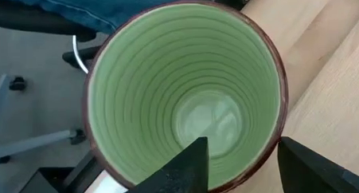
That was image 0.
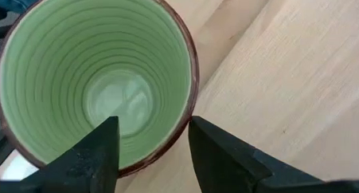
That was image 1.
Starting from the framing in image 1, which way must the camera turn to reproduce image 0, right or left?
left

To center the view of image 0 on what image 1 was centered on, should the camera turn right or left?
right

